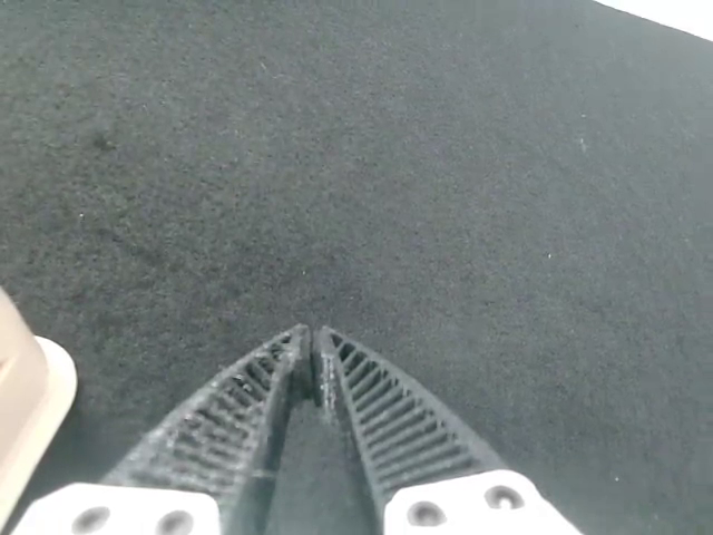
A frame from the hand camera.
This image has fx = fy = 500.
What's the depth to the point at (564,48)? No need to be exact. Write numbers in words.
twenty-eight centimetres
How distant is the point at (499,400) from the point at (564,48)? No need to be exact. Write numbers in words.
twenty-one centimetres
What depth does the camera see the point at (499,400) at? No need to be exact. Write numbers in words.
seventeen centimetres
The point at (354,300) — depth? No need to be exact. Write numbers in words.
eighteen centimetres
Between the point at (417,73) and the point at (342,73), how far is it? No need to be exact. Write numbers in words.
four centimetres
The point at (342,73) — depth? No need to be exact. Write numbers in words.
twenty-four centimetres
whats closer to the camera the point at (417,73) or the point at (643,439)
the point at (643,439)
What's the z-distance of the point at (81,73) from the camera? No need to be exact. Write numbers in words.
twenty-one centimetres
